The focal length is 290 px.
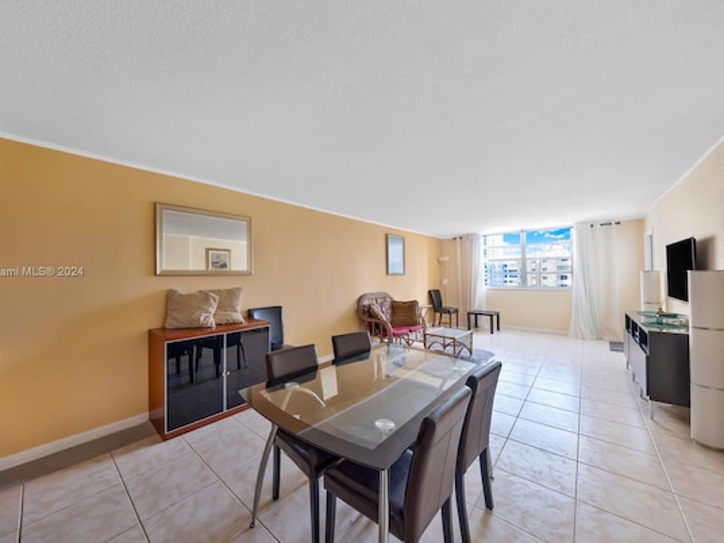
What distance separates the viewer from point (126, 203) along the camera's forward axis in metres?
2.39

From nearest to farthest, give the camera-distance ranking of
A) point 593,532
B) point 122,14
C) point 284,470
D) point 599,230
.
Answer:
point 122,14, point 593,532, point 284,470, point 599,230

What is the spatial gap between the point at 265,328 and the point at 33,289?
1.77 meters

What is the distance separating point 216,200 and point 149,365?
5.67 feet

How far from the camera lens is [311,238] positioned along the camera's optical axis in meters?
4.11

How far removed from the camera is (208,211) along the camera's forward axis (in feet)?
9.56

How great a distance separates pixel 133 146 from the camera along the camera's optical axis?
2.13 m

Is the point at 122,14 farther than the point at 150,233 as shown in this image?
No

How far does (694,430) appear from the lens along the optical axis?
2.36 m

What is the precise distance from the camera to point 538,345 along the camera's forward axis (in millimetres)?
5315

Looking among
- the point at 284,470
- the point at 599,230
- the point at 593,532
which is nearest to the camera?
the point at 593,532

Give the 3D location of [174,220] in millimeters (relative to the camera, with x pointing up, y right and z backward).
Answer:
(485, -1809, -2659)

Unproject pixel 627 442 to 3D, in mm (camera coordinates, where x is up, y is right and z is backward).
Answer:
(-1300, 1996, -2354)

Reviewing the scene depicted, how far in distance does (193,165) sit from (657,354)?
173 inches

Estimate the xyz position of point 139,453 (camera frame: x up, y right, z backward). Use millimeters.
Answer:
(-1358, -1673, -2047)

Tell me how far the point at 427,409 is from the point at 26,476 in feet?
8.71

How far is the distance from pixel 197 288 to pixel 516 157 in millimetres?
3217

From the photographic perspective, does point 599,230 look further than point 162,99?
Yes

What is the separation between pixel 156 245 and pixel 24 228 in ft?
2.67

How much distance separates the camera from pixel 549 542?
1.48 meters

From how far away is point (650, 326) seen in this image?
296 centimetres

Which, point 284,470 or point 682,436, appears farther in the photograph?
point 682,436

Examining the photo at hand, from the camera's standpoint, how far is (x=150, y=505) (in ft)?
5.23
